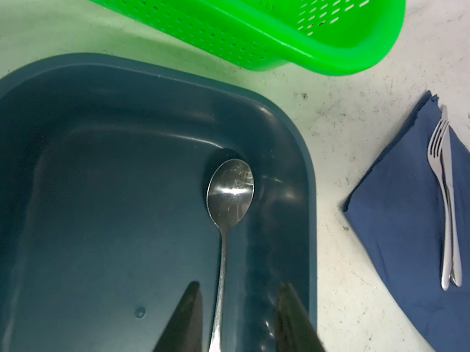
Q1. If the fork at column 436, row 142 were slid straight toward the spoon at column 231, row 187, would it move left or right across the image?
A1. Left.

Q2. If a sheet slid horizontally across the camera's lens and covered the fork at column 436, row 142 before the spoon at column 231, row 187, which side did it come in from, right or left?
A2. Right.

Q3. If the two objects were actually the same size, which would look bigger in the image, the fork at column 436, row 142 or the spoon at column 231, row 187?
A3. The spoon.

